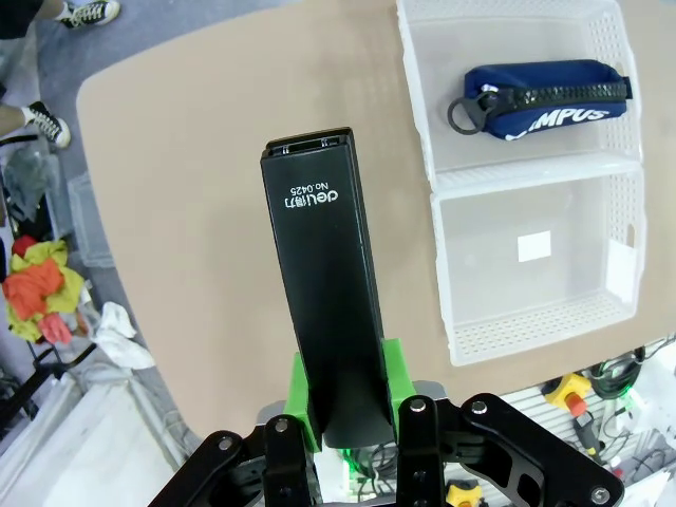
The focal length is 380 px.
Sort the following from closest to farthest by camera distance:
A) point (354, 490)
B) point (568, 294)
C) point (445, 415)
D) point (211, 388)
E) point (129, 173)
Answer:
point (445, 415)
point (129, 173)
point (568, 294)
point (211, 388)
point (354, 490)

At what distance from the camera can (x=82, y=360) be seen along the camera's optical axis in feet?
5.193

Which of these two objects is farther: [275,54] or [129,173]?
[129,173]

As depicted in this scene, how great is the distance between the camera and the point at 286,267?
11.6 centimetres

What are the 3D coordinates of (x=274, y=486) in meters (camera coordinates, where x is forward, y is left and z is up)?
(0.084, 0.016, -0.057)

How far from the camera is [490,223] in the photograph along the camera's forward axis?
1.511 ft

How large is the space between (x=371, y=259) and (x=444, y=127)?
0.360 meters

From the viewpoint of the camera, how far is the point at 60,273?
127.3 cm

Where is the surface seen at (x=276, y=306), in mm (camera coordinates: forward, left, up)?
(500, 83, -61)

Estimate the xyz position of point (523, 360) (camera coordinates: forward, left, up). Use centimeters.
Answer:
(52.7, -28.2, -15.4)

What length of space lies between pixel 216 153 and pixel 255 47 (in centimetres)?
13.8

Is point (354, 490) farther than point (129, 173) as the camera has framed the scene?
Yes

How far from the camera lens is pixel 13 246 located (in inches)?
48.43

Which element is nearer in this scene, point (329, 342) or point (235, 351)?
point (329, 342)

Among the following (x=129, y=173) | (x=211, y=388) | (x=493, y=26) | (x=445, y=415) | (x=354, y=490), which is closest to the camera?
(x=445, y=415)

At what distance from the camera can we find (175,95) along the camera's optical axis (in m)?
0.413

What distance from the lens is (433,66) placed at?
1.311ft

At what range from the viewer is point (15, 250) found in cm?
123.0

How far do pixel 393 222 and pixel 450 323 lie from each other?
5.50 inches

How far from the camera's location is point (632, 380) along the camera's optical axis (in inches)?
25.98

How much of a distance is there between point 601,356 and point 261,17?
2.351 ft

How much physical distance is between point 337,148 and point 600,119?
1.464 ft

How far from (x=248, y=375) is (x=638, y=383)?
84.0 cm
